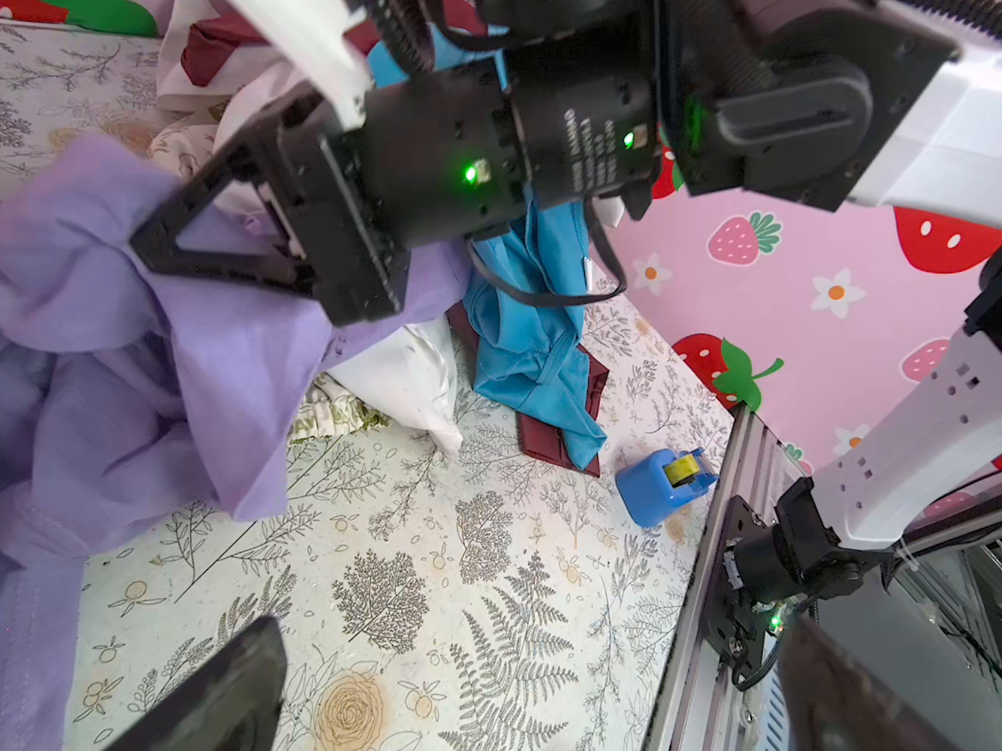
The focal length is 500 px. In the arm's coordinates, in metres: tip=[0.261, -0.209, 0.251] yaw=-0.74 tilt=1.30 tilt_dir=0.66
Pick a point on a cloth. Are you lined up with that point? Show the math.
Cloth: at (70, 348)
Where the gripper would land if lowered vertically: below the picture
Offset right in the picture: about -0.127 m
Offset up in the picture: about 0.097 m
Picture right, in the arm's axes = (cos(yaw), sin(yaw)) = (cos(-0.74), sin(-0.74)) = (0.738, -0.674)
Picture up, in the arm's axes = (-sin(yaw), cos(yaw)) = (0.674, 0.738)
Move = offset right * picture right + offset up * picture up = -0.127 * (0.738, -0.674) + 0.097 * (0.674, 0.738) = (-0.028, 0.157) m
New position = tip + move = (0.261, -0.209) + (-0.028, 0.157) = (0.233, -0.052) m
Length of the move = sqrt((-0.028)^2 + 0.157^2) = 0.159 m
Lined up (within 0.02 m)? 0.159 >= 0.02, so no
